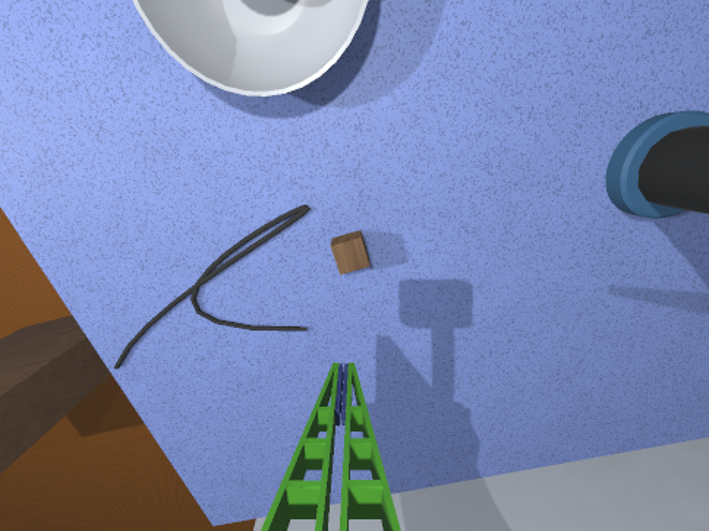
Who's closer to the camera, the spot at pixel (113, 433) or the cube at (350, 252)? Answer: the cube at (350, 252)
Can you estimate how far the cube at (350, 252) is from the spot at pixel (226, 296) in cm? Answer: 14.8 centimeters
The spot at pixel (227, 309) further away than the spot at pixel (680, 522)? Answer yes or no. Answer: no
